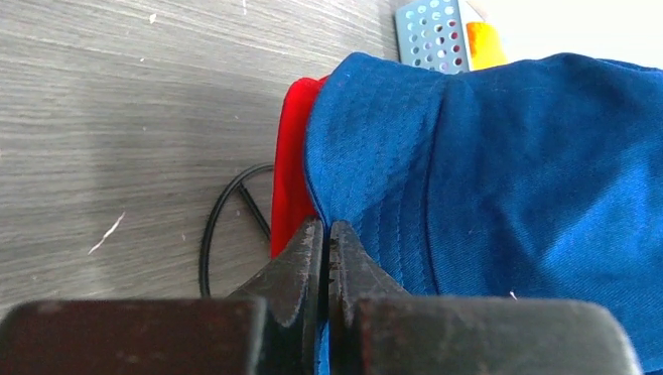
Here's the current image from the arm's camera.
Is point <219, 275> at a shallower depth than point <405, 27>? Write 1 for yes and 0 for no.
1
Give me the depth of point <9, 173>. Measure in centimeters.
Looks like 18 cm.
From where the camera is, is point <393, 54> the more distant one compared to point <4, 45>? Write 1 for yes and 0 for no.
1
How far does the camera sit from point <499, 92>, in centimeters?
It's 18 cm away.
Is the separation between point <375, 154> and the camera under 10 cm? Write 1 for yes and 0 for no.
0
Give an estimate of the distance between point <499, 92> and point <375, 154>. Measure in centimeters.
Estimated: 6 cm.
